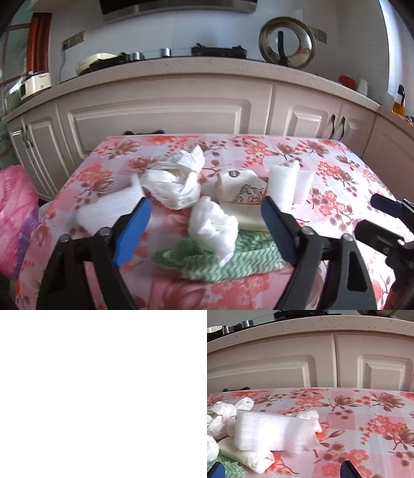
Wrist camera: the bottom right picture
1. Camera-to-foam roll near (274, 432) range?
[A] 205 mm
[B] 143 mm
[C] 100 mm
A
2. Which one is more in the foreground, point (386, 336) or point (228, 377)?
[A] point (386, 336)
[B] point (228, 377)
A
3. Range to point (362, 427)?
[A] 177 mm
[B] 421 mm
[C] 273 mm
C
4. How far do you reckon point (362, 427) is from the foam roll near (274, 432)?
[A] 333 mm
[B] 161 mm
B
